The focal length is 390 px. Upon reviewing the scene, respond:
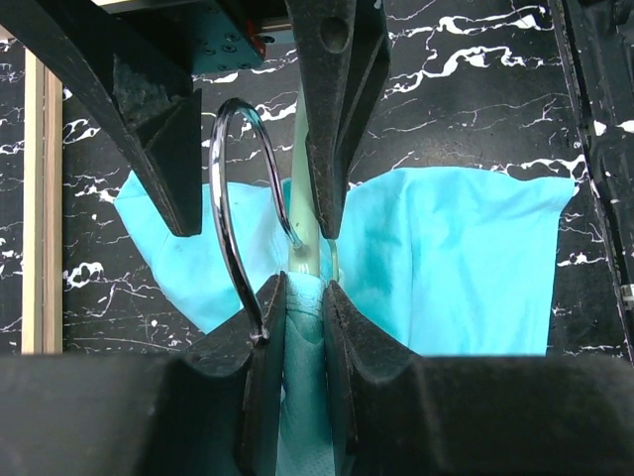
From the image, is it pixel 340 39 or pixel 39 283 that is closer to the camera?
pixel 340 39

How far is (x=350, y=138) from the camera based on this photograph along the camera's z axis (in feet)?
0.524

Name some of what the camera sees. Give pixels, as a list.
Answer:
- pale mint hanger [305,250]

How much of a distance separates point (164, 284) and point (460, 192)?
0.296 m

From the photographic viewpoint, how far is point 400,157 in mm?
388

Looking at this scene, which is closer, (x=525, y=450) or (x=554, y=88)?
(x=525, y=450)

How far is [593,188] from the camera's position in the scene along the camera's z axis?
36.4 centimetres

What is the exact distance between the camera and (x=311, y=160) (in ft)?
0.442

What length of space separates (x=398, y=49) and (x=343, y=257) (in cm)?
22.5

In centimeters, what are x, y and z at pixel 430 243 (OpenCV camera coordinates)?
(11.3, 0.3, 36.3)

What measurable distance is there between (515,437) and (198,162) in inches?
7.04

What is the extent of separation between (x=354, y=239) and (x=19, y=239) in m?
0.374

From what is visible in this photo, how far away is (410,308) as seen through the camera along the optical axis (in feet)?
1.156

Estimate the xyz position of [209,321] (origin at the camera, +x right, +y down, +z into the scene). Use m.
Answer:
(-0.094, 0.076, 0.365)

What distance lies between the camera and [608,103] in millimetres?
371

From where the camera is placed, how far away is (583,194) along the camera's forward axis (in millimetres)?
363

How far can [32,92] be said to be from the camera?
402 millimetres

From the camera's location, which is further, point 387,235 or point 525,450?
point 387,235
